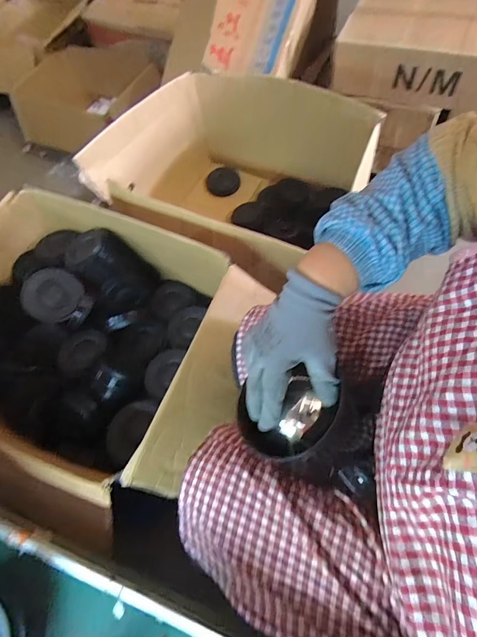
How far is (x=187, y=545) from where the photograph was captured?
403 millimetres

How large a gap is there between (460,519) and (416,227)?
0.777ft

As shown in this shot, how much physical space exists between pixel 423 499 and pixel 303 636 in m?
0.226

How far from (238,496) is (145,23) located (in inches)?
88.49

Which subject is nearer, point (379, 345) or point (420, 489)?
point (420, 489)

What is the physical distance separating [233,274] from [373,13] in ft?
4.389

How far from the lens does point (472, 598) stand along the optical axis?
188mm

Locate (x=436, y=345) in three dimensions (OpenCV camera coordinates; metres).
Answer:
(0.158, 0.021, 0.262)

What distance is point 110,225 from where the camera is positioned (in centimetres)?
83.2

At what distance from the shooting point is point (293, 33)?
155.0 cm

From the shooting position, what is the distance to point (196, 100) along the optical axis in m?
0.988

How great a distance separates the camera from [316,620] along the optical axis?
0.335 m

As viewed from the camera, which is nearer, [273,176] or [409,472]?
[409,472]

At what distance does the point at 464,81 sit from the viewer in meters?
1.131

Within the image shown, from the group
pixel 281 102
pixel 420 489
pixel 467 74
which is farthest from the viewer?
pixel 467 74

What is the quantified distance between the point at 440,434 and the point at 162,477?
1.501 feet

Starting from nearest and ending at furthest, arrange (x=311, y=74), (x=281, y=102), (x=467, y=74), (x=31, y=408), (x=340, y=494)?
(x=340, y=494) → (x=31, y=408) → (x=281, y=102) → (x=467, y=74) → (x=311, y=74)

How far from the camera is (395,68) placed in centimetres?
112.1

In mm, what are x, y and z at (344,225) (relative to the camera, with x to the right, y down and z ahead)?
(105, -93, 322)

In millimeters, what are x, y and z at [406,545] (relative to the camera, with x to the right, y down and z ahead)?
(124, 165, 251)

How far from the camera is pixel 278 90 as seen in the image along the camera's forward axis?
3.035 ft

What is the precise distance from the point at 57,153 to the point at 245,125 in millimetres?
1380

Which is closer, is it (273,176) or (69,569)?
(69,569)
